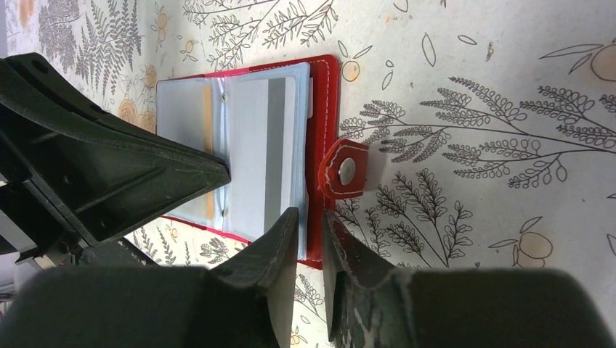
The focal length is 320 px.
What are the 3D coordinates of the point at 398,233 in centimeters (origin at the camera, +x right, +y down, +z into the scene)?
(3.8, 2.4, 13.6)

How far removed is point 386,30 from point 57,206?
18.2 centimetres

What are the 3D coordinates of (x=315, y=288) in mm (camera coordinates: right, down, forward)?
(2, 59, 166)

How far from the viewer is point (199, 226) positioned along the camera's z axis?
0.736ft

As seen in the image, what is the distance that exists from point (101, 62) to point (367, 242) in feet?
1.04

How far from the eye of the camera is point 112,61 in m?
0.29

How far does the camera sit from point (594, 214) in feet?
0.32

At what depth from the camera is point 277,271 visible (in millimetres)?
76

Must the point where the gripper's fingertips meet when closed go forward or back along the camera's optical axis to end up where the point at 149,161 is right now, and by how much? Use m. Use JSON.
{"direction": "forward", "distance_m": 0.024}

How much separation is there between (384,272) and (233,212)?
0.13m

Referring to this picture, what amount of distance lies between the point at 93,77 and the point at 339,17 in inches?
11.77

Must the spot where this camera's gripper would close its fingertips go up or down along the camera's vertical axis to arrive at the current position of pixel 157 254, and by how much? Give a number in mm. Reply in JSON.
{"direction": "down", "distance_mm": 48}

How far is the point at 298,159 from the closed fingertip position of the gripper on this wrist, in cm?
2.8

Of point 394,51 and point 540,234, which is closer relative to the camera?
point 540,234

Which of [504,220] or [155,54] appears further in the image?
[155,54]

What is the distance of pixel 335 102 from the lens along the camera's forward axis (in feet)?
0.48

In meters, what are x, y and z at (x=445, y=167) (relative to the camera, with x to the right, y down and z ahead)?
(0.052, -0.004, 0.121)

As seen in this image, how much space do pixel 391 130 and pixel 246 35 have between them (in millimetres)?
106

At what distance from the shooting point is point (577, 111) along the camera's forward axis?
97 mm

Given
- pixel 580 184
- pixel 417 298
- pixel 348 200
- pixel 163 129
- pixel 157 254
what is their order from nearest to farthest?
pixel 417 298 → pixel 580 184 → pixel 348 200 → pixel 163 129 → pixel 157 254

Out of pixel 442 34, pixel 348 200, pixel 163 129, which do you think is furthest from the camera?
pixel 163 129

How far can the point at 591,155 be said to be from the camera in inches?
3.75

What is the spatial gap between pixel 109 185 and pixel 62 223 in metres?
0.03

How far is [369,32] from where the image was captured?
0.14 metres

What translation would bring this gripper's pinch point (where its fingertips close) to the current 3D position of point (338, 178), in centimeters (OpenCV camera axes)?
(1.1, -1.8, -2.8)

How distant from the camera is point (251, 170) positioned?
6.91 inches

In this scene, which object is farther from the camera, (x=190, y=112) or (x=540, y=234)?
(x=190, y=112)
